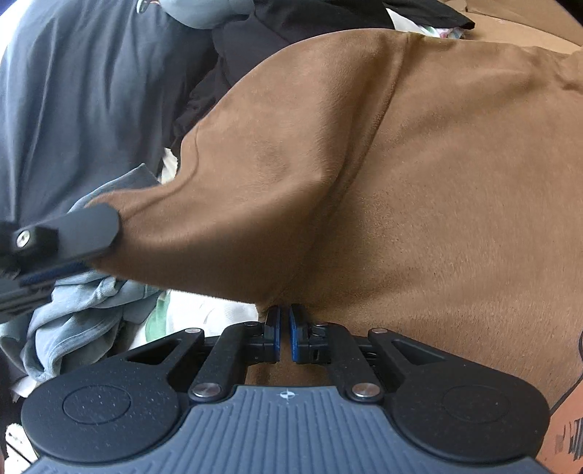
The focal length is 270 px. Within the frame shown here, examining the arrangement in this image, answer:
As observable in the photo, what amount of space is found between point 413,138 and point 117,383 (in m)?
0.174

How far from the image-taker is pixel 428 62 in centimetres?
14.7

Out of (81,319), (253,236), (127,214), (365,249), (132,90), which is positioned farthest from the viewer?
(132,90)

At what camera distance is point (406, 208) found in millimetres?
130

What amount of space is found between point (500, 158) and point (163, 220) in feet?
0.557

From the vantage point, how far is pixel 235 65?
19.5cm

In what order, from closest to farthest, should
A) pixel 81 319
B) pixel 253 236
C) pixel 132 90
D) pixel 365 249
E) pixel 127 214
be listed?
pixel 127 214
pixel 253 236
pixel 365 249
pixel 81 319
pixel 132 90

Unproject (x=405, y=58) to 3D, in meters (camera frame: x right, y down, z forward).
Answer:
(0.086, -0.141, 0.155)

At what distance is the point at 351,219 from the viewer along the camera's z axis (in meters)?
0.142

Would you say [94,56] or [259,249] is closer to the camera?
[259,249]

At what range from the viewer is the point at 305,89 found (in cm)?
14.0

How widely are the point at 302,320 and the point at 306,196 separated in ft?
0.175

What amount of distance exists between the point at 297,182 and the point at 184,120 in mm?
209

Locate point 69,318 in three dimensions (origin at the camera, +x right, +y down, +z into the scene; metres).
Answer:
(-0.233, 0.075, 0.216)

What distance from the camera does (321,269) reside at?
0.144 meters

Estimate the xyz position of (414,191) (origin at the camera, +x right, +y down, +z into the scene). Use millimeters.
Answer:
(65, -29, 131)

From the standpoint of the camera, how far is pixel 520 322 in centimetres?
8.3

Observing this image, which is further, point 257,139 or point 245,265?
point 257,139

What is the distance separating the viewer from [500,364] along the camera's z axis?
82 mm

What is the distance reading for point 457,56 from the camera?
0.143 meters

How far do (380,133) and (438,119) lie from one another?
3.9cm

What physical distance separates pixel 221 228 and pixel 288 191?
0.034m

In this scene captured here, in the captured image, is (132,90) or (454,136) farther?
(132,90)
